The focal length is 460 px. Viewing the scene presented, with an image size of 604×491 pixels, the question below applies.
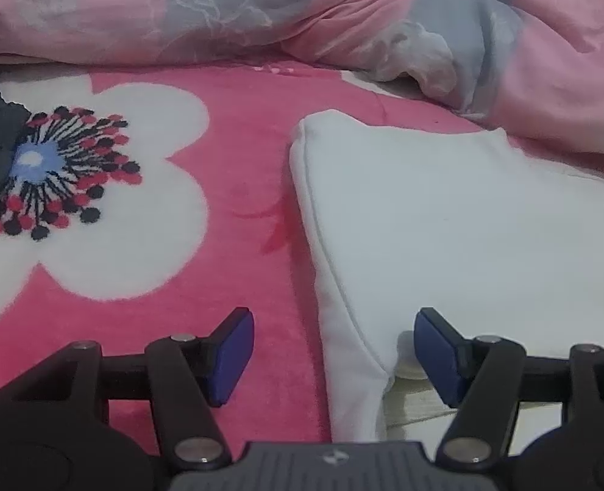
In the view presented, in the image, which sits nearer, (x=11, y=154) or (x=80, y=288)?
(x=80, y=288)

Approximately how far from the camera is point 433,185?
25.9 centimetres

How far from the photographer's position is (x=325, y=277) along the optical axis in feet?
0.608

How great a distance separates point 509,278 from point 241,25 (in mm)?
300

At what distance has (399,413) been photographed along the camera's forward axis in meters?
0.154

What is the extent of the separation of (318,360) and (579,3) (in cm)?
52.0

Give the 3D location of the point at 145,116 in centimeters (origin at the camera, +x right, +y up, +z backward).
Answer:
(-10.9, 8.6, -29.1)

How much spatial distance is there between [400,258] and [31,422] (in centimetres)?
16.3

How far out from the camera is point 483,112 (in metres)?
0.402

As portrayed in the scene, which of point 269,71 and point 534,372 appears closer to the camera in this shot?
point 534,372

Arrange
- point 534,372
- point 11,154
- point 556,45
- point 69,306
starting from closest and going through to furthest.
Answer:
point 534,372 → point 69,306 → point 11,154 → point 556,45

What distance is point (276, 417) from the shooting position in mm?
157

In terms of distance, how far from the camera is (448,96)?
1.367ft

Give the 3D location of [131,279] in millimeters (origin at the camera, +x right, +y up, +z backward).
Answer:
(-76, -16, -192)

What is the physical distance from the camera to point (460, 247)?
0.709 feet

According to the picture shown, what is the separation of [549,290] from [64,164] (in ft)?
0.915

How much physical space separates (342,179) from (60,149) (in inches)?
6.87

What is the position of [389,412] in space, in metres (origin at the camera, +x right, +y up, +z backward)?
(0.031, -0.060, -0.154)

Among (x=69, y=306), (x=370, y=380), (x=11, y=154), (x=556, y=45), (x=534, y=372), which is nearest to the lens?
(x=534, y=372)

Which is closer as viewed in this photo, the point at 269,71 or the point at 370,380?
the point at 370,380

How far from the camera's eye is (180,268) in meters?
0.204

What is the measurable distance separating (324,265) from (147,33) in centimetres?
25.2

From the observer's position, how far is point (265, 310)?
0.195 m
